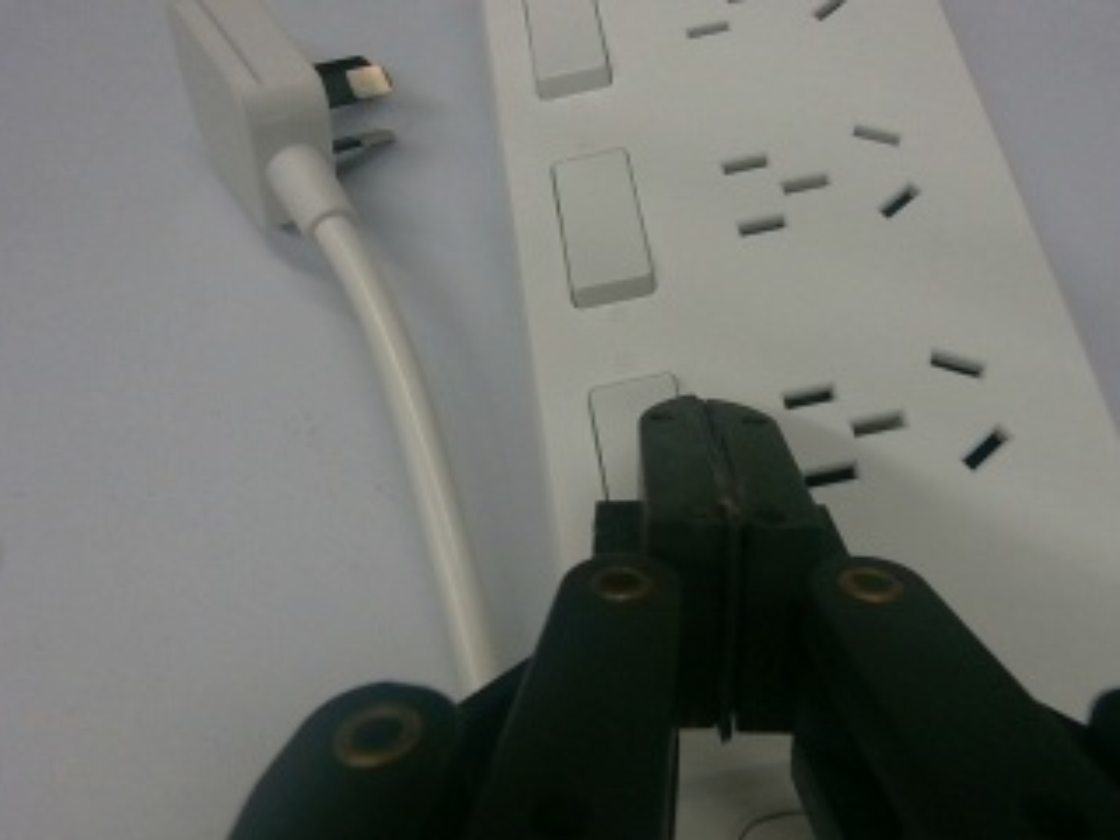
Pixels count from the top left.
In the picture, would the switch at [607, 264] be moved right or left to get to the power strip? Right.
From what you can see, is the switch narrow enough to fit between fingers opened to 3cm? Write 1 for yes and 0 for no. 1
